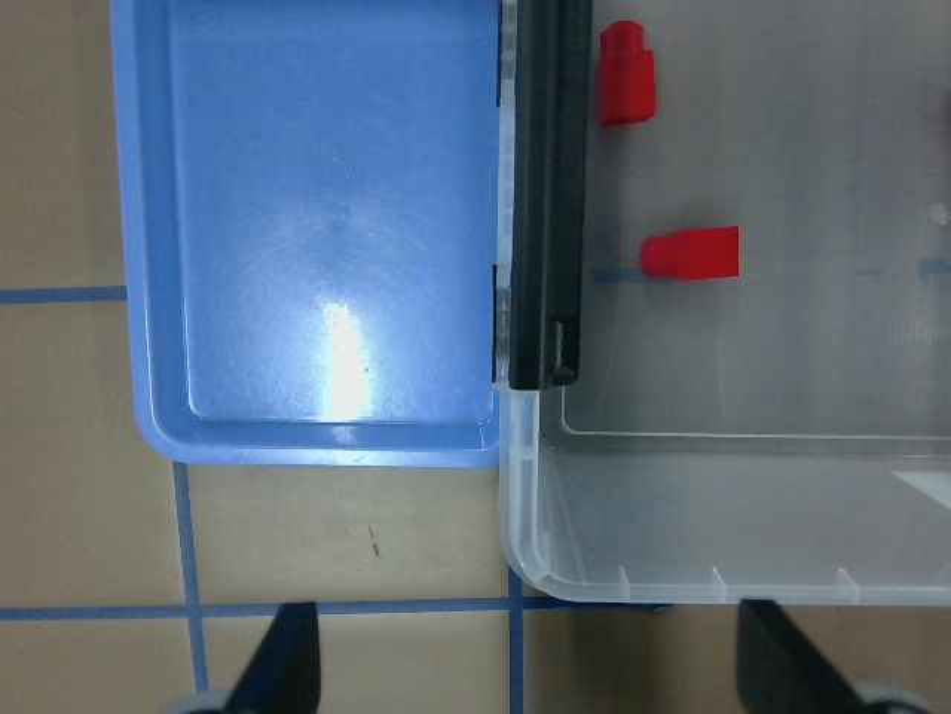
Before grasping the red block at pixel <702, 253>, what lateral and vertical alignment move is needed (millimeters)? right by 126 mm, up by 95 mm
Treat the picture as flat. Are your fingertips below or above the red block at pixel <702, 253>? below
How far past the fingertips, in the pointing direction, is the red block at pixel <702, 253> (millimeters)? roughly 276 mm
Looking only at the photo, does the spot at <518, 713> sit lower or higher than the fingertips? lower
